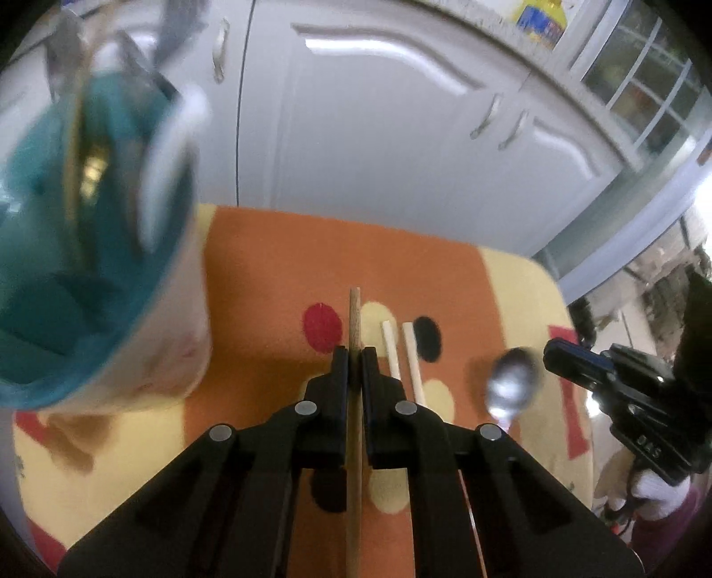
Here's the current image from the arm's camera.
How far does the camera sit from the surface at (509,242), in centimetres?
72.2
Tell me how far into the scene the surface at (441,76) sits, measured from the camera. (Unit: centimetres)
31.9
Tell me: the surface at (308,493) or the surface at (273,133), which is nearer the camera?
surface at (308,493)
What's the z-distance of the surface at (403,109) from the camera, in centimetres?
37.9
